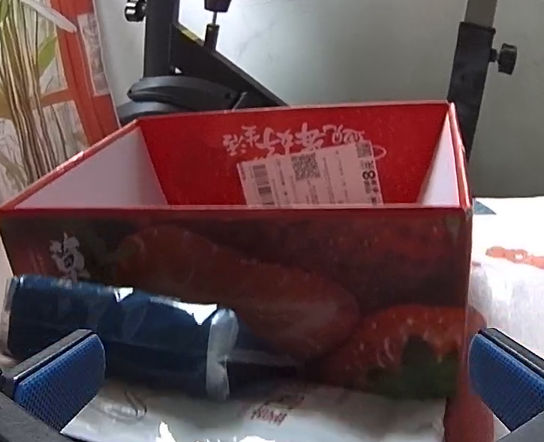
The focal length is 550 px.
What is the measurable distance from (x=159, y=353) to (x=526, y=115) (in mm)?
1124

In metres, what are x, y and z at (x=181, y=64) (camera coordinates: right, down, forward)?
(-0.176, -0.301, 1.046)

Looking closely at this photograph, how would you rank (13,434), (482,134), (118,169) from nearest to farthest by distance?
1. (13,434)
2. (118,169)
3. (482,134)

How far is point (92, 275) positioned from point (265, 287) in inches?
4.56

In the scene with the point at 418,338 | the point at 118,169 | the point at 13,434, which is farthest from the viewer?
the point at 118,169

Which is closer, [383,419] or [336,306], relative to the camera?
[383,419]

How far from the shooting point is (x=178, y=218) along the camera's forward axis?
30.9cm

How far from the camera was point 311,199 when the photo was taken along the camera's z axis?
0.522 meters

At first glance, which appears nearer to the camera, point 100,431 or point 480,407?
point 100,431

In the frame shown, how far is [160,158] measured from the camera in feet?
1.808

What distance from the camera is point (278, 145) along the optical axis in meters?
0.512

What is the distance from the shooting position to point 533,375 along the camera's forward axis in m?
0.098

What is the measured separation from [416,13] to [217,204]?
2.639ft

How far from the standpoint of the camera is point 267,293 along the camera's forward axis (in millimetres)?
314

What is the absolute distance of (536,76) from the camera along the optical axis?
1.097m

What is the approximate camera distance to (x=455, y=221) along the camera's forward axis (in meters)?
0.267

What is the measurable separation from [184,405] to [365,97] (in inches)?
42.90

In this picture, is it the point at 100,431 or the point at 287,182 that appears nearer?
the point at 100,431

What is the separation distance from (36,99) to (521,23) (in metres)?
0.960

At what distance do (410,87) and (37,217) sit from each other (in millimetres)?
1016

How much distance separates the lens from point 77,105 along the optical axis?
889mm

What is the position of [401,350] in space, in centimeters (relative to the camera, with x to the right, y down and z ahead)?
(7.4, 7.4, 31.0)

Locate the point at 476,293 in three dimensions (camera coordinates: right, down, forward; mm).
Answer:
(161, 57, 419)
